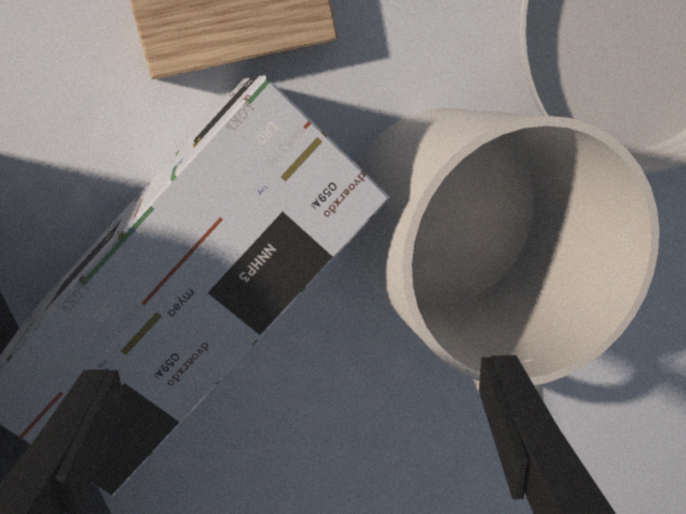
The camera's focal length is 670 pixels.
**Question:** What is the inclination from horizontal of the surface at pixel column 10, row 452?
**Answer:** 90°

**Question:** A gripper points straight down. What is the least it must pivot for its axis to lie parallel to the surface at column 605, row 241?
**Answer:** 0°

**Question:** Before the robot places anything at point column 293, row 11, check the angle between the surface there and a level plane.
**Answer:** 0°

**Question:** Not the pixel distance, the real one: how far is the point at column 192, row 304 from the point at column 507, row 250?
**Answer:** 16.0 centimetres

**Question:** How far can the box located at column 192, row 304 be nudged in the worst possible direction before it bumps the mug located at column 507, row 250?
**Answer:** 0.8 centimetres

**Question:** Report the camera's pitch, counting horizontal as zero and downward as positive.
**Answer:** 71°

